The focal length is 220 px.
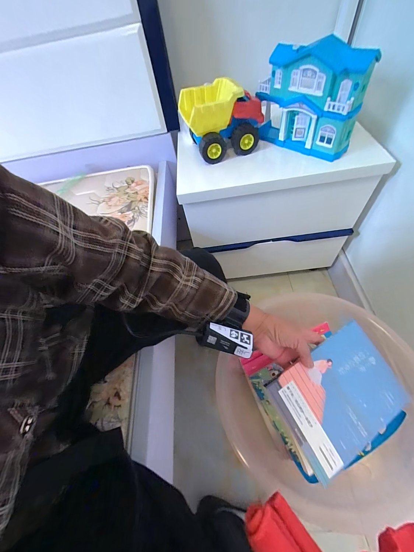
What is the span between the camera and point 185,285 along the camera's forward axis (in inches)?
11.21

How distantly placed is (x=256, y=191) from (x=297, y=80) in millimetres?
244

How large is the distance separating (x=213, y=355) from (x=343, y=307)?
1.537 ft

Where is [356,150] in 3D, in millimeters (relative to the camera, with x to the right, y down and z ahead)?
(369, -309, 547)

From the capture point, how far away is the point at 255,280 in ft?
3.058

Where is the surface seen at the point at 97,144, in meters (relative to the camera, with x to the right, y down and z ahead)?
(-0.365, -0.440, 0.741)

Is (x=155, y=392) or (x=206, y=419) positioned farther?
(x=206, y=419)

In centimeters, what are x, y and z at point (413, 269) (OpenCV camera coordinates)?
(64.4, -2.1, 69.1)

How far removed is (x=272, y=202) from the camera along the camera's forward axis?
0.584 metres

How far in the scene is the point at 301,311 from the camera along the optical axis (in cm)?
50.0

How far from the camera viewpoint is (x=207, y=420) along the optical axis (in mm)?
685

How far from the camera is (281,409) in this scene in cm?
32.2

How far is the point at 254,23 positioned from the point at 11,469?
2.983 ft

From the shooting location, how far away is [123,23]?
553 millimetres

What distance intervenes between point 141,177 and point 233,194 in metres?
0.350

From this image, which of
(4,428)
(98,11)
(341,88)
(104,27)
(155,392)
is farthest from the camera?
(98,11)

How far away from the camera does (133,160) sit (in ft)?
2.565

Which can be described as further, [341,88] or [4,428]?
[341,88]

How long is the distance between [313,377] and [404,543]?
16.6cm

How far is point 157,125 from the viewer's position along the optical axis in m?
0.689

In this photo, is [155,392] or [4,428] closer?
[4,428]

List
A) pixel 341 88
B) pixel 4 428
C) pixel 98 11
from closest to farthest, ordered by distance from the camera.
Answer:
1. pixel 4 428
2. pixel 341 88
3. pixel 98 11

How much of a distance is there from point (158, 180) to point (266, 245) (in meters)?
0.475
